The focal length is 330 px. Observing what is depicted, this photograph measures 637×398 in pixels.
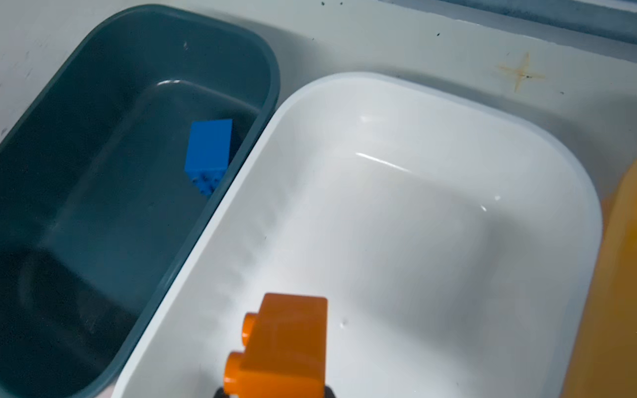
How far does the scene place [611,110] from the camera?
263 millimetres

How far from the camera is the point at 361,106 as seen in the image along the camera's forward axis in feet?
0.714

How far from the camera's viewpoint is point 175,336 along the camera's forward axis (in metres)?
0.167

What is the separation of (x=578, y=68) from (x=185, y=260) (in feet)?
0.992

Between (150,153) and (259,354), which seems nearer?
(259,354)

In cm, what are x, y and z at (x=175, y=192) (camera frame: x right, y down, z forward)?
(-11.3, -0.4, 24.9)

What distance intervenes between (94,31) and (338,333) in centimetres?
26.2

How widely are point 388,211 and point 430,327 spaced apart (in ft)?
0.233

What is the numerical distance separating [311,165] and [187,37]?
134 mm

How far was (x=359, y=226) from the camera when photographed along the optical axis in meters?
0.231

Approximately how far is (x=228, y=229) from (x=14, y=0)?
1.433 ft

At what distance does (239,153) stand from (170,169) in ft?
0.341

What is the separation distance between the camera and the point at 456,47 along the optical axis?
292mm

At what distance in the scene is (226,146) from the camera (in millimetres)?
226

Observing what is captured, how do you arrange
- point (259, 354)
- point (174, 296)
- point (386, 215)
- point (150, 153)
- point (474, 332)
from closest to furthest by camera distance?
point (259, 354) → point (174, 296) → point (474, 332) → point (386, 215) → point (150, 153)

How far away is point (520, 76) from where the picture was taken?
0.912 feet

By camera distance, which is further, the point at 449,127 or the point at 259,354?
the point at 449,127

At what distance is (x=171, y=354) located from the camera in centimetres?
16.8

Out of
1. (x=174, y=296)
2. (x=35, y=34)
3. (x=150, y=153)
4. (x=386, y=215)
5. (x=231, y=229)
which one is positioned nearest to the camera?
(x=174, y=296)

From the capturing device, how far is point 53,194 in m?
0.222

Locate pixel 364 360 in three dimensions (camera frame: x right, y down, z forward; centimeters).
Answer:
(2.6, 9.0, 20.2)

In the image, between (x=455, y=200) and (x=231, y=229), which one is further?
(x=455, y=200)

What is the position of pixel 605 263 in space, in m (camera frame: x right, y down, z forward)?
(0.118, 0.026, 0.160)
